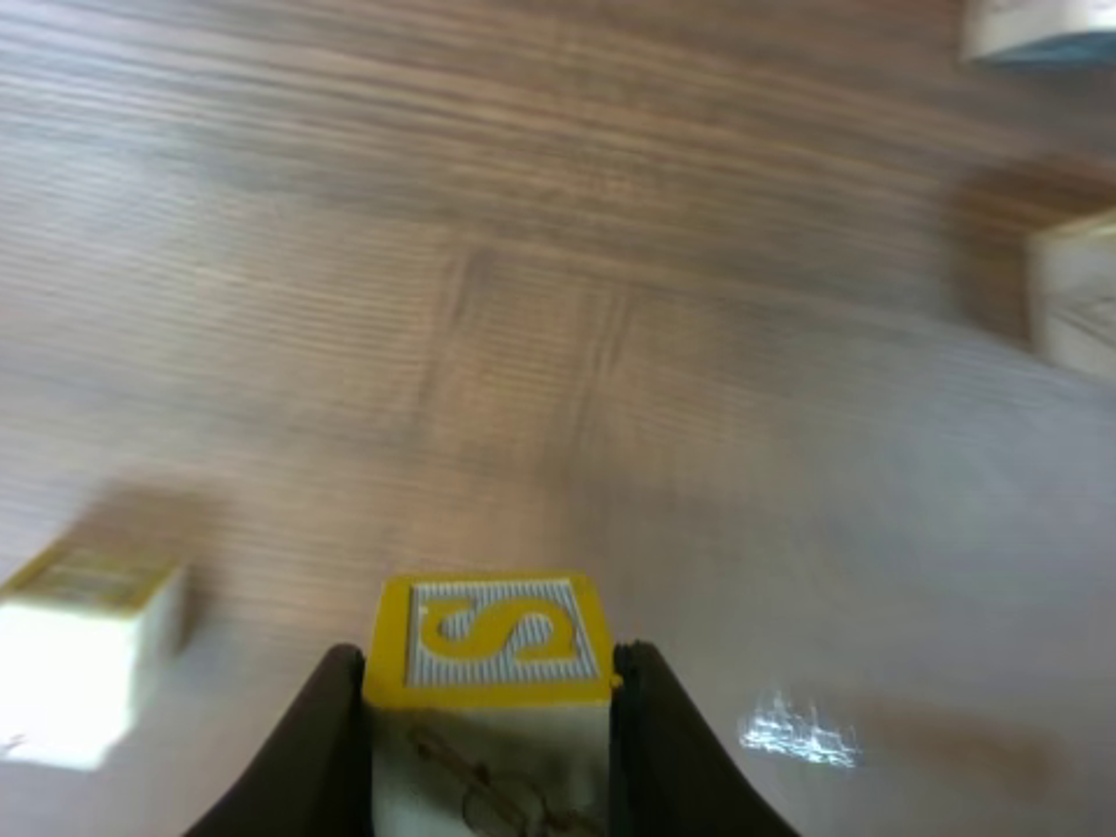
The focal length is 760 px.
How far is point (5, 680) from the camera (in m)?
0.144
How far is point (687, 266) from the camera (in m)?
0.157
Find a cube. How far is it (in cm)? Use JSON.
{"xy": [66, 640], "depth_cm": 14.6}
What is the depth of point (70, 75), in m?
0.142
